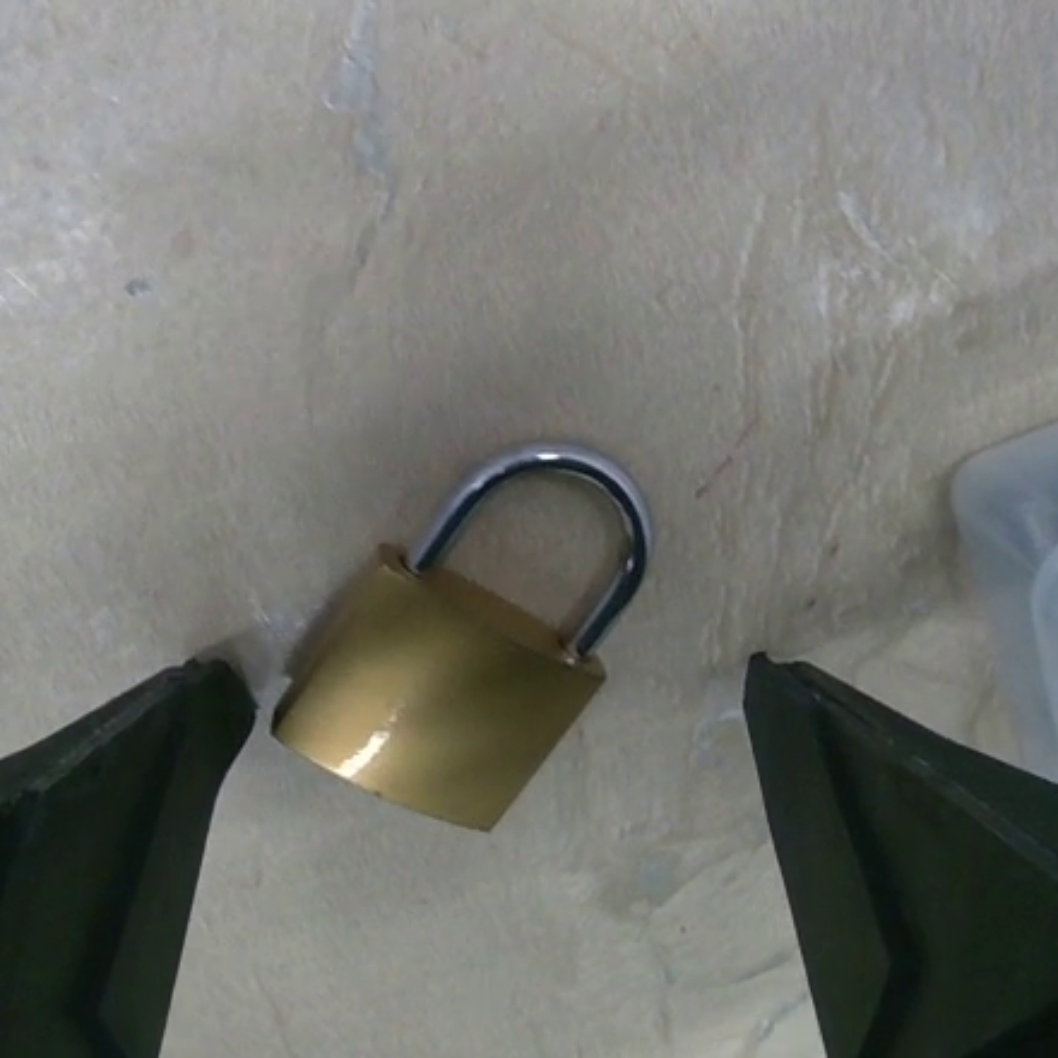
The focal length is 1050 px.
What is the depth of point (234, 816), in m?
0.163
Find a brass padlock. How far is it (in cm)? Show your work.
Position in the image: (438, 691)
Edge pixels: (361, 786), (606, 459)
Apparent span = √((606 − 361)² + (786 − 459)²) = 409 px
Real span ≈ 5.8 cm
Distance = focal length × real span / apparent span = 1050 × 5.8 / 409 = 14.9 cm
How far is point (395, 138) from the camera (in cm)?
12.5
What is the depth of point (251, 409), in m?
0.137
